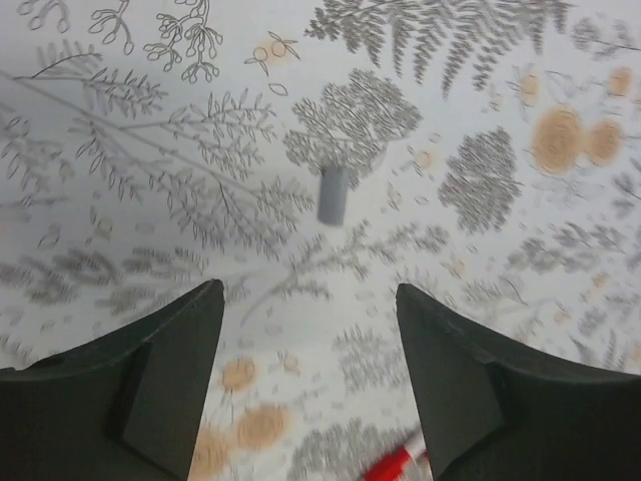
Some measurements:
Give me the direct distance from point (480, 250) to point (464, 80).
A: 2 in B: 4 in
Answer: B
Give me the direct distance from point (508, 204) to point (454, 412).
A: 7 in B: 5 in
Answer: A
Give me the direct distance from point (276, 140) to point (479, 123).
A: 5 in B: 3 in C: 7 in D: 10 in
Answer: A
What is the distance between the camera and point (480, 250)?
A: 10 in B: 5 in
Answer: A
